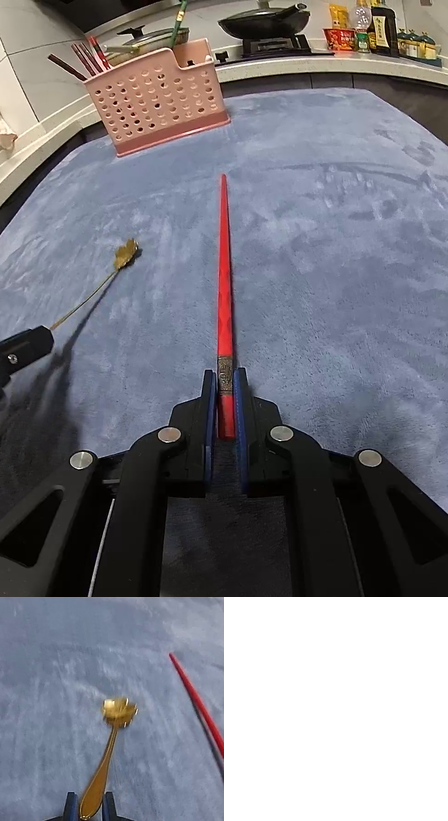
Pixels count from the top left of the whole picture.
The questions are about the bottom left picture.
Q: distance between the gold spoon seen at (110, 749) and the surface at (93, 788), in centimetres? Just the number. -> 3.5
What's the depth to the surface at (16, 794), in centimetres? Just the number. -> 14.3
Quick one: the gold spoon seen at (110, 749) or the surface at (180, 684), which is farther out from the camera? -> surface at (180, 684)
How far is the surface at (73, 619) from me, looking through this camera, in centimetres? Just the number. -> 29.2
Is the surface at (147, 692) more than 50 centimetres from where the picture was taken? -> no
